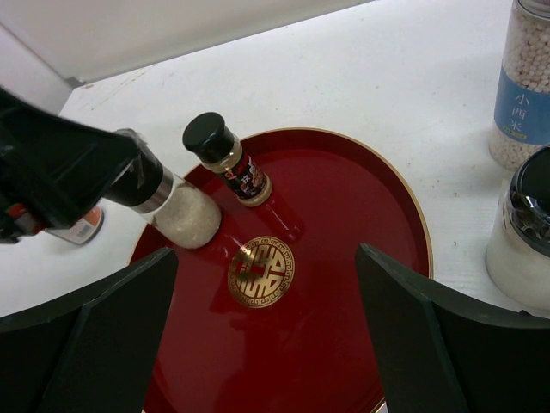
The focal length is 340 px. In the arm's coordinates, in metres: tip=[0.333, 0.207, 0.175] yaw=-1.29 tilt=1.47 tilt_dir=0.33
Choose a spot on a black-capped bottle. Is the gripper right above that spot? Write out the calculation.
Black-capped bottle: pixel (218, 150)
Where the gripper would land: (350, 330)
Gap right in the picture ~ -0.072 m
Gap up in the picture ~ 0.133 m
Picture right, in the arm's axes = (cos(yaw), sin(yaw)) = (cos(-1.29), sin(-1.29)) = (0.277, -0.961)
Picture up, in the arm's axes = (-sin(yaw), cos(yaw)) = (0.961, 0.277)
Move = gap right * picture right + gap up * picture up = -0.072 * (0.277, -0.961) + 0.133 * (0.961, 0.277) = (0.108, 0.106) m
Target = tip + move = (0.333, 0.207) + (0.108, 0.106) = (0.441, 0.313) m
Length of the move = sqrt(0.108**2 + 0.106**2) = 0.151 m
Lined up (within 0.02 m)? 0.151 >= 0.02, so no
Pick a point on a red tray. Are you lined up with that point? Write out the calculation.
Red tray: pixel (287, 348)
Where the gripper would land: (350, 330)
Gap right in the picture ~ -0.054 m
Gap up in the picture ~ -0.009 m
Picture right, in the arm's axes = (cos(yaw), sin(yaw)) = (cos(-1.29), sin(-1.29)) = (0.277, -0.961)
Picture up, in the arm's axes = (-sin(yaw), cos(yaw)) = (0.961, 0.277)
Move = gap right * picture right + gap up * picture up = -0.054 * (0.277, -0.961) + (-0.009) * (0.961, 0.277) = (-0.024, 0.049) m
Target = tip + move = (0.333, 0.207) + (-0.024, 0.049) = (0.309, 0.256) m
Length of the move = sqrt((-0.024)**2 + 0.049**2) = 0.055 m
Lined up (within 0.02 m)? 0.055 >= 0.02, so no
